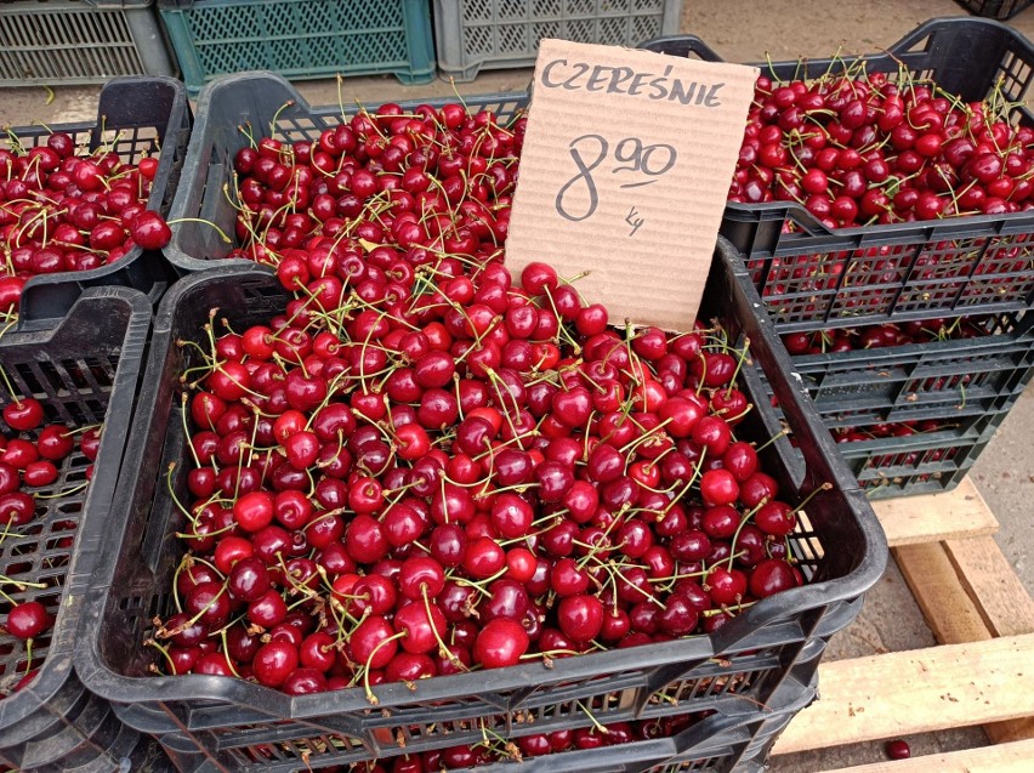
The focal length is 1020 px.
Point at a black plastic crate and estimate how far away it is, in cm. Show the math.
Location: (477, 694)
Edges: (89, 603), (878, 573)
Size in pixels = √((878 - 89)² + (603 - 573)²) = 790 px
Actual size ≈ 40.5 cm
Depth = focal length × actual size / size in pixels = 1020 × 40.5 / 790 = 52.3 cm
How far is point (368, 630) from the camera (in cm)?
52.4
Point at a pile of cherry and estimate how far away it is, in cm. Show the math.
Location: (447, 441)
Edges: (214, 310), (719, 625)
Size in pixels = √((719 - 214)² + (625 - 310)²) = 595 px
Actual size ≈ 35.3 cm
Depth = focal length × actual size / size in pixels = 1020 × 35.3 / 595 = 60.5 cm
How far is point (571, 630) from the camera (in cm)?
54.3
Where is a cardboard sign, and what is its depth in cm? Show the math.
Location: (628, 174)
Edges: (615, 322), (637, 50)
Size in pixels = √((637 - 615)² + (322 - 50)²) = 273 px
Actual size ≈ 17.4 cm
Depth = focal length × actual size / size in pixels = 1020 × 17.4 / 273 = 65.0 cm
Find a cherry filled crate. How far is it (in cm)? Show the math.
Location: (228, 137)
Edges: (172, 203), (524, 94)
Size in pixels = √((524 - 172)² + (203 - 94)²) = 368 px
Actual size ≈ 29.0 cm
Depth = focal length × actual size / size in pixels = 1020 × 29.0 / 368 = 80.4 cm
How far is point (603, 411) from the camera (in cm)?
62.2
